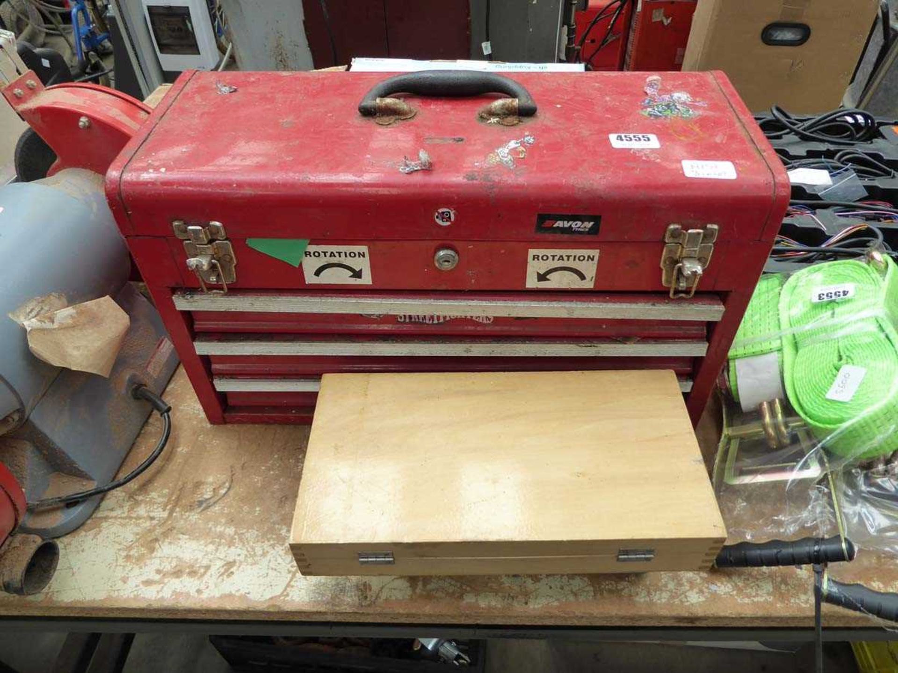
the tool chest lid at 452,158 distance from lens:
0.601 meters.
the wooden box at 502,475 camera distance:
0.601 meters.
closer to camera (the surface at 83,150 vs the metal latch at 686,258):
The metal latch at 686,258.
depth at the surface at 197,106:
0.668 meters.
the red tool box in background at 445,227 distance from lens:
0.592 meters.
range the wooden box at 502,475 to the metal latch at 686,258:
0.223 meters.
camera depth of the surface at 568,405:
0.648 meters.
depth at the surface at 560,519:
0.574 meters.
